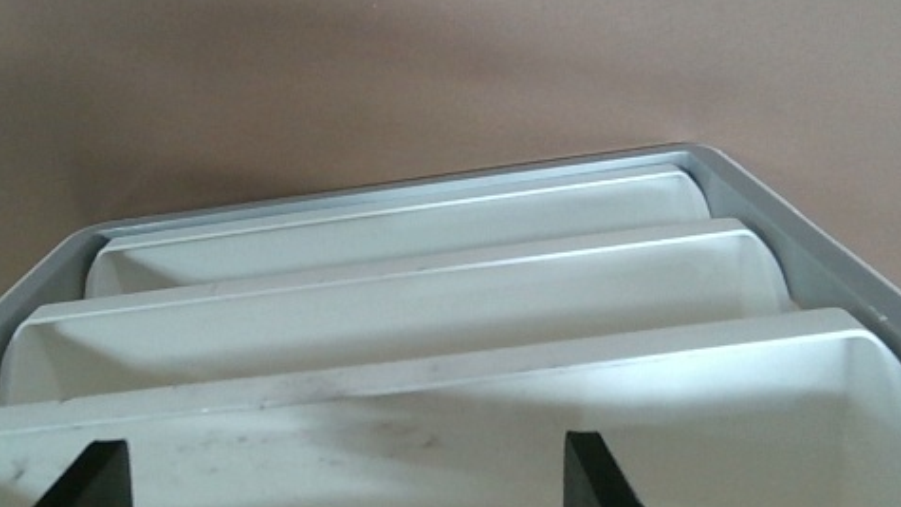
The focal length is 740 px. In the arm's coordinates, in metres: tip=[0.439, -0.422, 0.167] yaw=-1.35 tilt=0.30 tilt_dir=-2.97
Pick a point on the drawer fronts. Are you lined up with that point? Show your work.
Drawer fronts: at (346, 496)
Where the gripper would land: (356, 412)
Gap right in the picture ≈ -0.004 m
Gap up in the picture ≈ -0.025 m
Picture right, in the arm's axes = (cos(yaw), sin(yaw)) = (cos(-1.35), sin(-1.35)) = (0.219, -0.976)
Picture up, in the arm's axes = (-sin(yaw), cos(yaw)) = (0.976, 0.219)
Move = gap right * picture right + gap up * picture up = -0.004 * (0.219, -0.976) + (-0.025) * (0.976, 0.219) = (-0.025, -0.002) m
Target = tip + move = (0.439, -0.422) + (-0.025, -0.002) = (0.414, -0.424) m
Length of the move = sqrt((-0.025)^2 + (-0.002)^2) = 0.025 m
Lined up (within 0.02 m)? 0.025 >= 0.02, so no
